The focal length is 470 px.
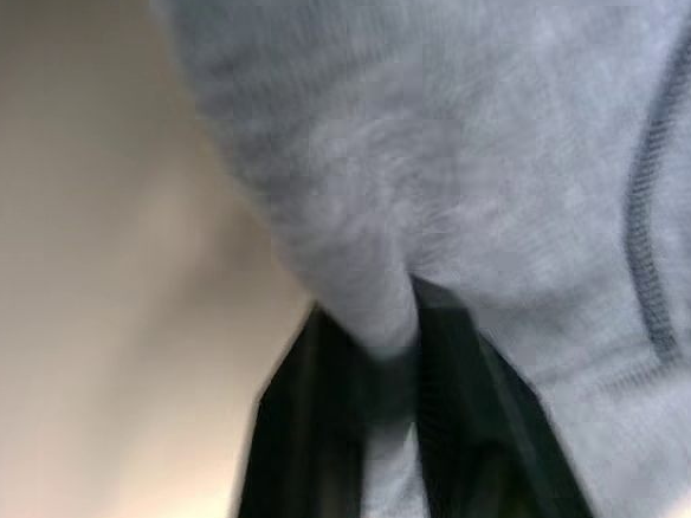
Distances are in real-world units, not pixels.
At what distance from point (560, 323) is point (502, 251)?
0.025 meters

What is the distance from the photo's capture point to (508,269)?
0.092 meters

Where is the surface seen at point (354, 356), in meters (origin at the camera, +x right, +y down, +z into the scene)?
(0.001, 0.013, 0.063)

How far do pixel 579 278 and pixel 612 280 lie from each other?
0.033ft

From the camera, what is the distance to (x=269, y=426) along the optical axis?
0.201 ft

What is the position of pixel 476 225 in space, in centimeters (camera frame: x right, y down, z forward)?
(2.4, -0.6, 8.5)

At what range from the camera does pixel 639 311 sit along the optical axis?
10.7 centimetres

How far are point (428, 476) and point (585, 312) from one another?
0.056m

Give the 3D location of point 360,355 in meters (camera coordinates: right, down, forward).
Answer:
(0.002, 0.013, 0.064)

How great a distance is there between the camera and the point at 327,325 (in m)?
0.064

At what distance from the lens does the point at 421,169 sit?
0.075 meters

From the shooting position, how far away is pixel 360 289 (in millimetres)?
65

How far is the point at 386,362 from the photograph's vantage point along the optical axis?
0.066 m

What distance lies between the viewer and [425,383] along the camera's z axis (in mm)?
66

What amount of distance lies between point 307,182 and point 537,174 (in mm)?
49

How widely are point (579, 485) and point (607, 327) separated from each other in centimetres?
5.5

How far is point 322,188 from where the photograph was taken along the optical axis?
61 mm
